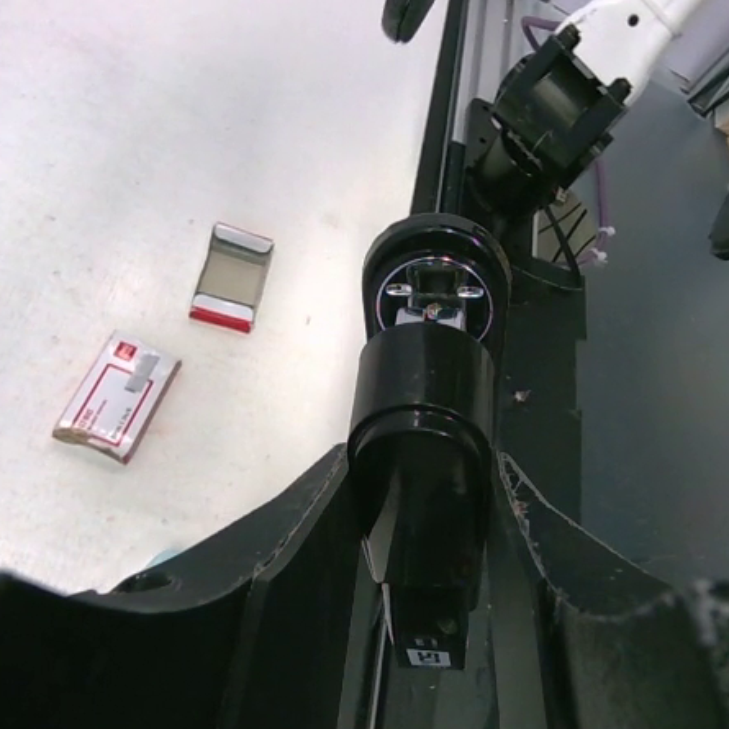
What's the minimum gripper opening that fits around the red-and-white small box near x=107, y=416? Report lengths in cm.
4.1 centimeters
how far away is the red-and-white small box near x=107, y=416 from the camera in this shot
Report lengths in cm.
35.1 centimeters
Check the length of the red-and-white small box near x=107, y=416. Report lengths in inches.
2.5 inches
